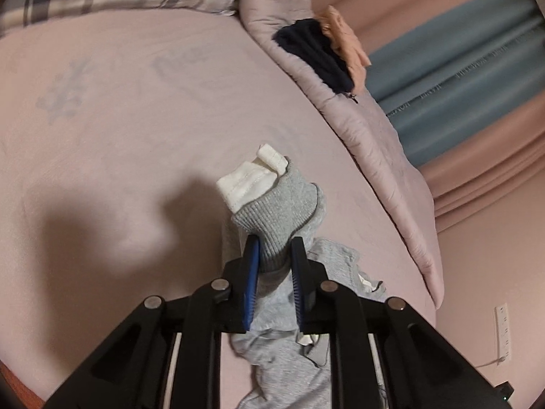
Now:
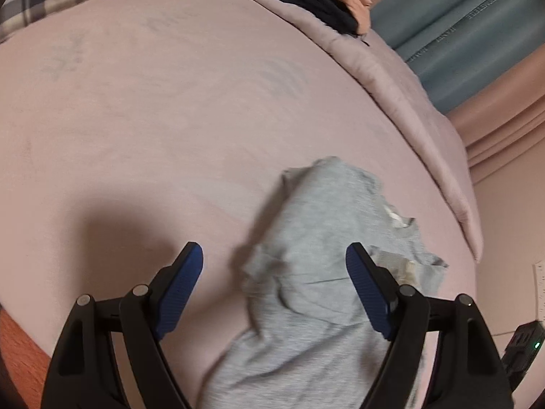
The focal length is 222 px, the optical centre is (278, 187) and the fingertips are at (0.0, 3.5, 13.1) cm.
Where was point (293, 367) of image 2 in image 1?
out of view
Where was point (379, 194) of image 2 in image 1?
[355, 264]
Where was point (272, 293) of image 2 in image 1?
[266, 356]
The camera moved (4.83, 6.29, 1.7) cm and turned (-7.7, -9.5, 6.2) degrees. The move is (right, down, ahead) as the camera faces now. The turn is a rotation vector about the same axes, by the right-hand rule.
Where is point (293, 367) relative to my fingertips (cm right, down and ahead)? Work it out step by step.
In image 1: out of view, so can't triangulate
Estimated depth ~ 15.3 cm
Right of the camera ~ 1.4 cm
Down from the camera ~ 16.4 cm
Offset = (right, down, depth) - fingertips = (1.4, 16.4, 15.3) - (0.0, 3.5, 13.1) = (1.4, 12.9, 2.2) cm
Between the fingers? no
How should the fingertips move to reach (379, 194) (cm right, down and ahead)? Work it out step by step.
In image 1: (355, 264)
Lens distortion: too large to triangulate
Estimated depth ~ 34.0 cm
Right of the camera ~ 16.8 cm
Down from the camera ~ 1.0 cm
Offset = (right, down, depth) - fingertips = (16.8, 1.0, 34.0) - (0.0, 3.5, 13.1) = (16.8, -2.5, 20.9) cm
Between the fingers? no
